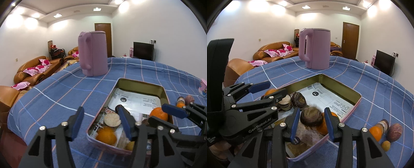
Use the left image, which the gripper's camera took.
The distance between the lens and the cut pale fruit at pixel (x=112, y=121) is 13.3cm.
The tray at pixel (x=139, y=82) sits 22.4cm from the camera.
The z-distance from the camera to the spot at pixel (x=138, y=25) is 150.1cm.
